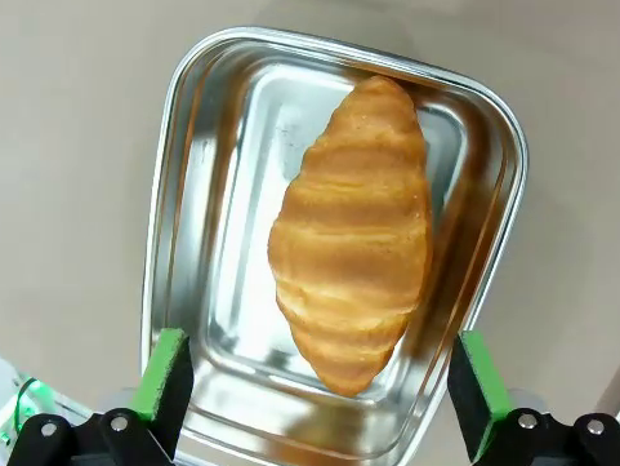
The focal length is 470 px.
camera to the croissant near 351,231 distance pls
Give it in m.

I'd say 0.175 metres.

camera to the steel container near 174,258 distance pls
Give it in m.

I'd say 0.192 metres.

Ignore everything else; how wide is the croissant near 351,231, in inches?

That'd be about 2.6 inches.

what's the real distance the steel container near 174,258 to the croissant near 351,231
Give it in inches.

About 3.1 inches, straight-line.

